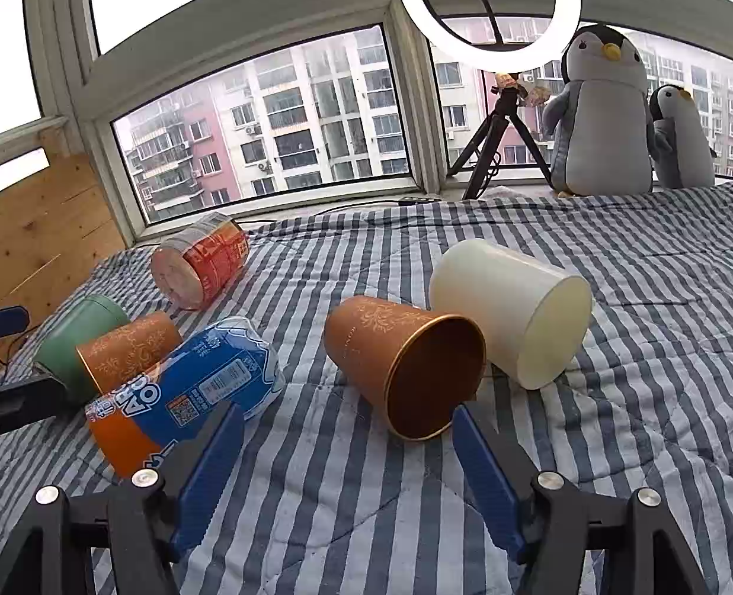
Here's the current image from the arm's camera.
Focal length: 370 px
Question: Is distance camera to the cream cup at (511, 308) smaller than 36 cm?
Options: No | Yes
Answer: Yes

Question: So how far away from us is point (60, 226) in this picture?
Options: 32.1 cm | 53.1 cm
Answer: 53.1 cm

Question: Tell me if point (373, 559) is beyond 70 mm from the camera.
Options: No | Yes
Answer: Yes

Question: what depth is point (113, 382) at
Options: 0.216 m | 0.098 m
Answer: 0.216 m

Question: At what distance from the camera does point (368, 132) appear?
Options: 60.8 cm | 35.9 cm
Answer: 60.8 cm

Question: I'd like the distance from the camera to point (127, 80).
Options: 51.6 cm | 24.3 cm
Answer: 51.6 cm

